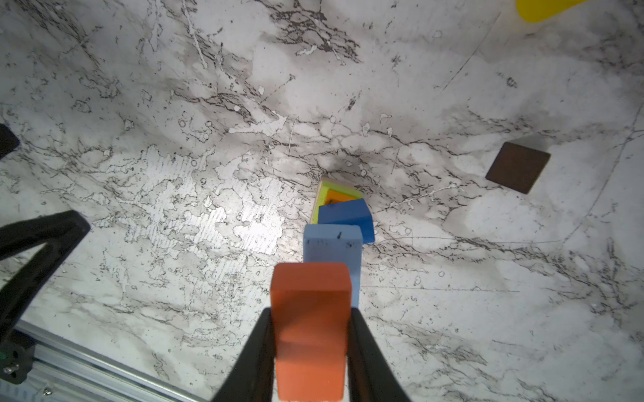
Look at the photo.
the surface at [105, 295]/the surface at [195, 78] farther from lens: surface at [105, 295]
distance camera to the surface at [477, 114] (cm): 17
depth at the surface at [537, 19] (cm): 15
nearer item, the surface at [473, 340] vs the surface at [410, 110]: surface at [410, 110]
